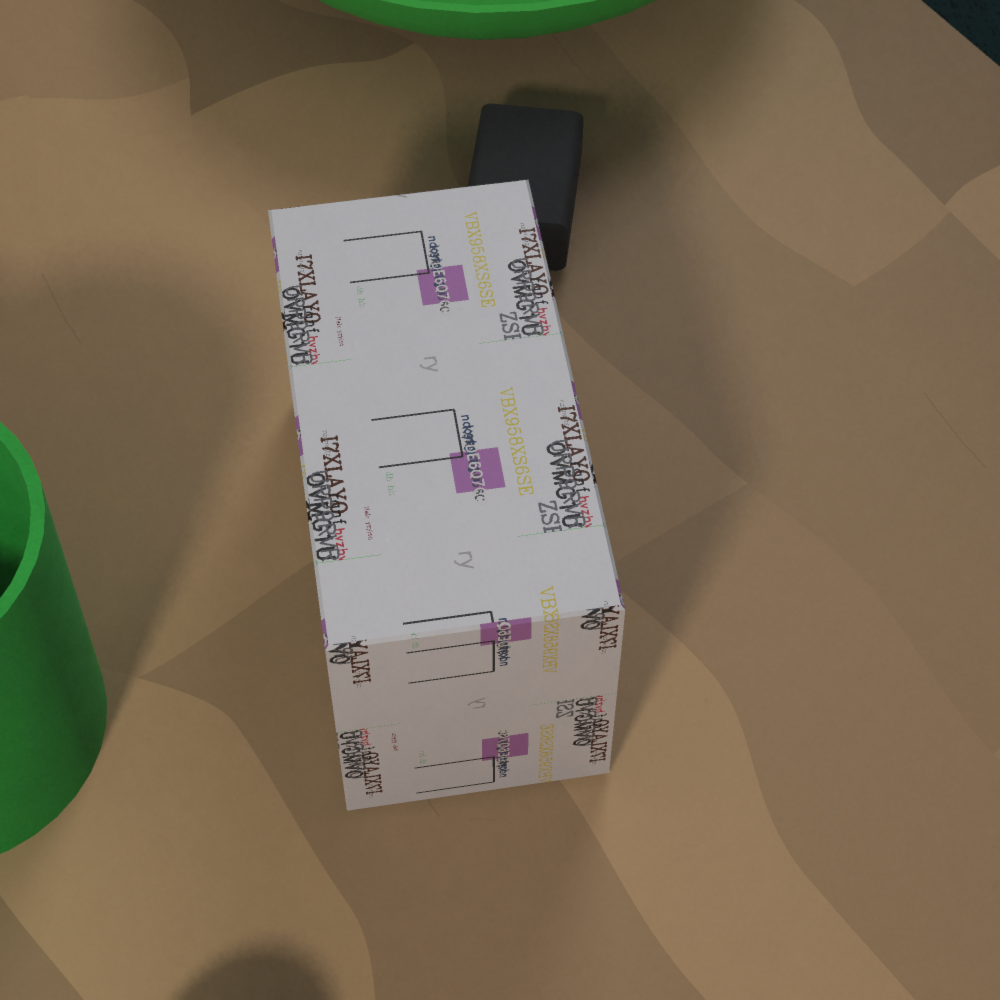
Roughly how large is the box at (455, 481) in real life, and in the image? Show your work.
Real span: about 14.2 cm
Edge pixels: (418, 193), (495, 788)
Span in the image = sqrt((495 - 418)^2 + (788 - 193)^2) = 600 px
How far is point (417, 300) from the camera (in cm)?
47.9
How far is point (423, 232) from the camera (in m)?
0.491
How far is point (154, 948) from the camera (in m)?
0.472
